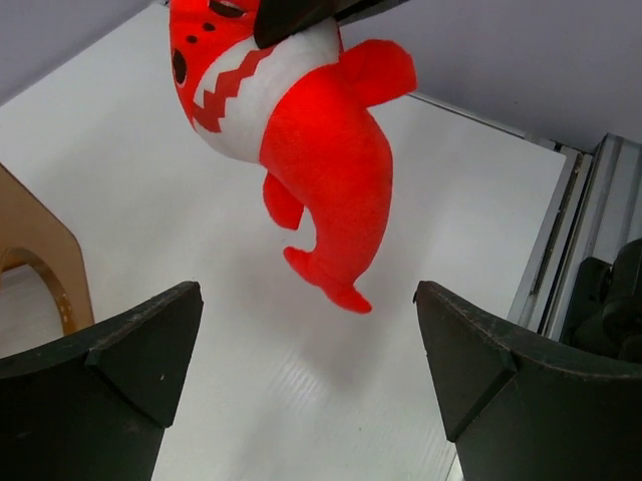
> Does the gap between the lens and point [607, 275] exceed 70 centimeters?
no
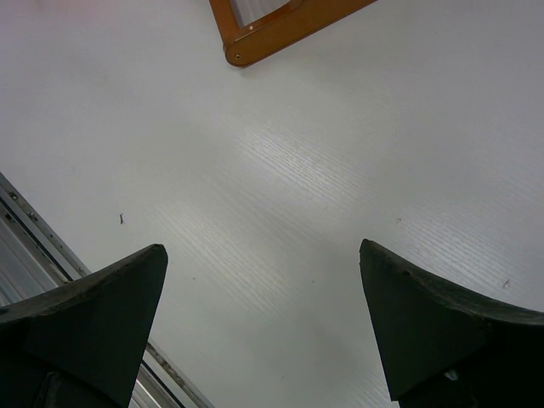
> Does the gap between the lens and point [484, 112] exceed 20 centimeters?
yes
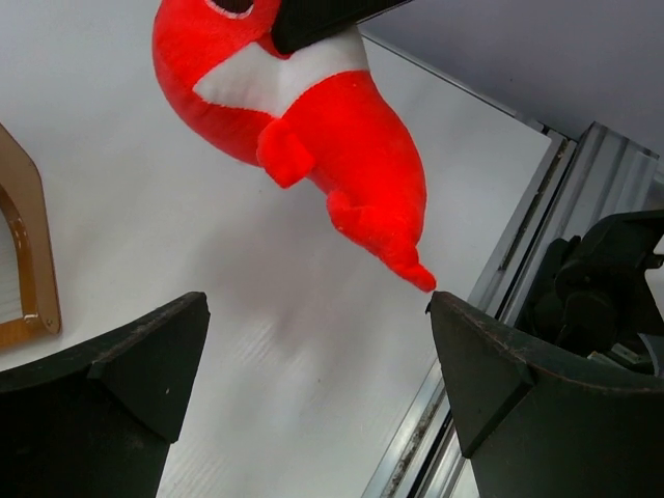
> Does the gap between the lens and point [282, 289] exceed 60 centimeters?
no
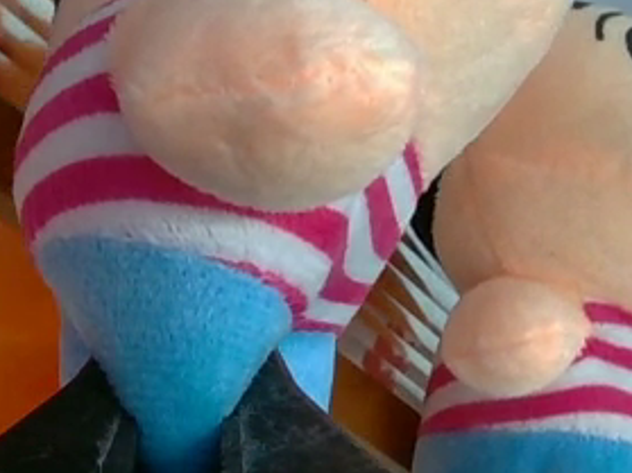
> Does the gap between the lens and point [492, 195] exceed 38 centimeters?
no
